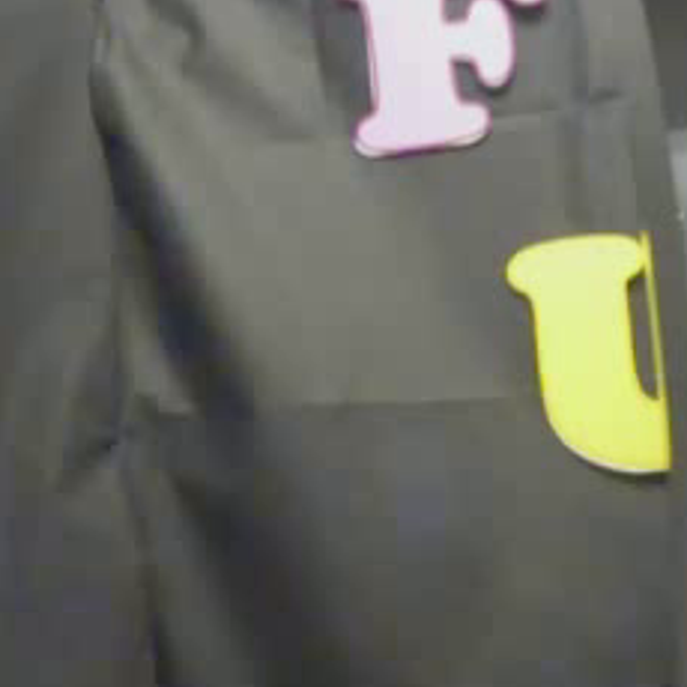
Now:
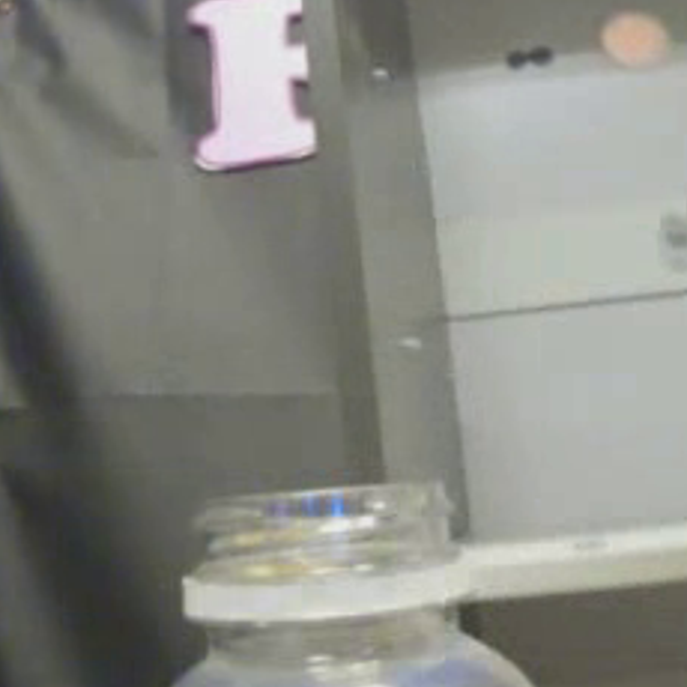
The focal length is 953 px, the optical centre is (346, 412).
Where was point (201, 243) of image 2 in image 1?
[369, 235]
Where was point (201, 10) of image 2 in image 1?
out of view
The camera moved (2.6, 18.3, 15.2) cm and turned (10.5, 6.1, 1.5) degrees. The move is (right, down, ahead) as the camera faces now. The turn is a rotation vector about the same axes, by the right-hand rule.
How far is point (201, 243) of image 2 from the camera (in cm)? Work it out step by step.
Match in image 1: (369, 235)
Lens distortion: too large to triangulate
Estimated depth ≈ 107.7 cm
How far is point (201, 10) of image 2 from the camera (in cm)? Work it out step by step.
Match in image 1: out of view, so can't triangulate
Estimated depth ≈ 119.4 cm
